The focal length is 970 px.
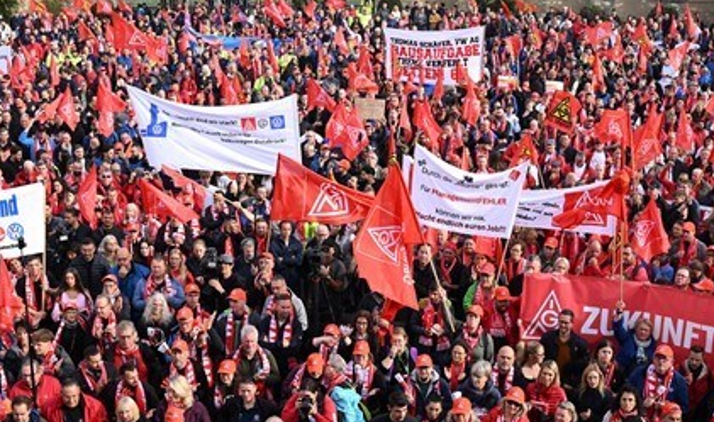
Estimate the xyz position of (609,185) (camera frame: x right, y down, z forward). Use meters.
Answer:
(2.66, -0.26, 10.41)

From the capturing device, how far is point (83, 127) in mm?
17211

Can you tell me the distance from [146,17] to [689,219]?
2537 cm

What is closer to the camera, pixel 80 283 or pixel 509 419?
pixel 509 419

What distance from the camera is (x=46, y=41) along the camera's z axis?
27.4 meters

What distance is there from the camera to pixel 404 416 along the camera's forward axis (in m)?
7.75

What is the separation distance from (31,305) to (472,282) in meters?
4.67

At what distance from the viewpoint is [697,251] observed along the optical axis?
11.0m

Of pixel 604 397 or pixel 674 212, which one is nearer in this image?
pixel 604 397

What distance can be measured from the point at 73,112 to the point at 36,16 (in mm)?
19391

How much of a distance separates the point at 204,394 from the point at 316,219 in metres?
2.61

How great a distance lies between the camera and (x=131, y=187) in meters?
13.5

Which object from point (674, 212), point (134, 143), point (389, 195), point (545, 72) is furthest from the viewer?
point (545, 72)

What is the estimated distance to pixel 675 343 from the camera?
903 cm

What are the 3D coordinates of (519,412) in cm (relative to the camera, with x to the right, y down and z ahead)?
(129, 160, 773)

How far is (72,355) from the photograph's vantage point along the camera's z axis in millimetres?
9502

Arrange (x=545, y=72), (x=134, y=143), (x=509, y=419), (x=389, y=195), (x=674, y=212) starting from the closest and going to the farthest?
(x=509, y=419) → (x=389, y=195) → (x=674, y=212) → (x=134, y=143) → (x=545, y=72)

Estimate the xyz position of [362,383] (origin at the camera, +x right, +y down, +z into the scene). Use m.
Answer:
(0.04, 1.52, 8.54)

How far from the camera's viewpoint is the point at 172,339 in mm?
9383

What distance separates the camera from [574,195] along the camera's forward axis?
1072 centimetres

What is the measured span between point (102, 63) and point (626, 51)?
13.6m

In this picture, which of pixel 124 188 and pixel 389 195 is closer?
pixel 389 195

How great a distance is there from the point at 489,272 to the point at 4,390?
15.8 feet
